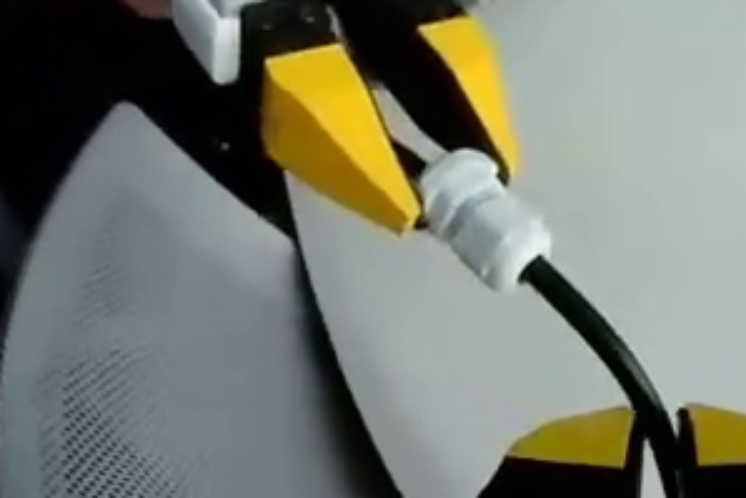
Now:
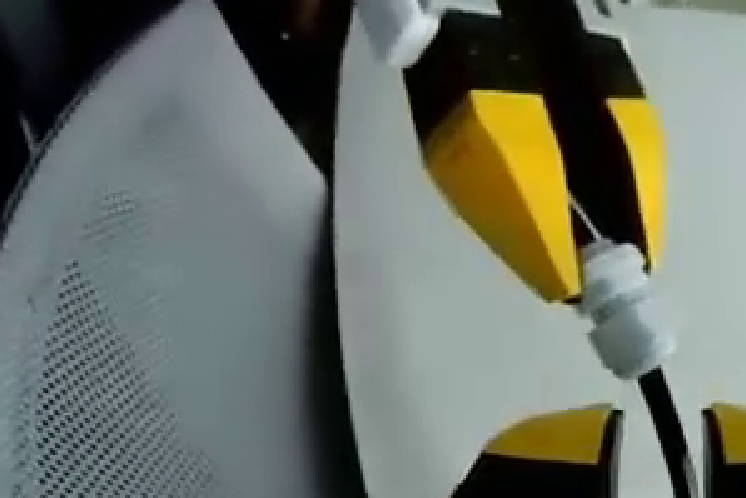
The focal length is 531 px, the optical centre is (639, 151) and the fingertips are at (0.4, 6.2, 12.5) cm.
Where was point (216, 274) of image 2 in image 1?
[212, 347]
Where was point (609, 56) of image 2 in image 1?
out of view
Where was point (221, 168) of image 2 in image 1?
[187, 248]
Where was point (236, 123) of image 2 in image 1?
[190, 206]
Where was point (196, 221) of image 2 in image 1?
[179, 303]
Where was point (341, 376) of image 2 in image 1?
[357, 413]
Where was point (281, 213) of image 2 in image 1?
[258, 280]
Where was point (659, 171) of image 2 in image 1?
[493, 75]
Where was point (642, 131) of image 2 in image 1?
[465, 47]
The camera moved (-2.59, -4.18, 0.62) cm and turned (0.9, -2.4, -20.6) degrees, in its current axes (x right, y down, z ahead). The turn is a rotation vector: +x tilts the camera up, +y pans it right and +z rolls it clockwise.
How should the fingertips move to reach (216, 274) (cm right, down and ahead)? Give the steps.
In image 1: (212, 347)
Lens distortion: too large to triangulate
Depth by eye ≈ 19.6 cm
Right of the camera ≈ -20.9 cm
Down from the camera ≈ 6.0 cm
Offset = (right, down, depth) − fingertips = (-20.9, 6.0, 19.6) − (0.4, 6.2, 12.5) = (-21.3, -0.2, 7.1) cm
Would the fingertips close on that exact spot? no
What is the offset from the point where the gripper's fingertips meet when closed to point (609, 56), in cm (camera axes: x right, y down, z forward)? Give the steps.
In image 1: out of view, so can't triangulate
Depth by eye ≈ 13.9 cm
Right of the camera = (x − centre x) × depth ÷ focal length = (609 − 639) × 13.9 ÷ 531 = -0.8 cm
Down from the camera = (y − centre y) × depth ÷ focal length = (56 − 151) × 13.9 ÷ 531 = -2.5 cm
Offset = (right, down, depth) − fingertips = (-0.8, -2.5, 13.9) − (0.4, 6.2, 12.5) = (-1.2, -8.7, 1.4) cm
Would the fingertips close on that exact spot? no
